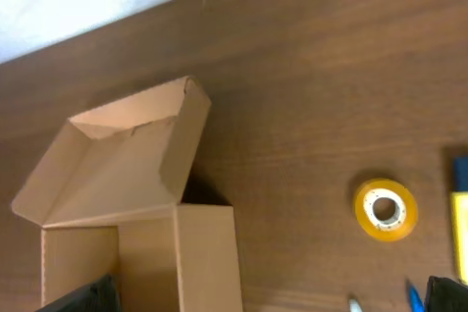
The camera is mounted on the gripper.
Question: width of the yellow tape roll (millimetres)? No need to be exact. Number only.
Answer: 55

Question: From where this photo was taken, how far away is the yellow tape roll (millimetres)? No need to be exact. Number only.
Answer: 287

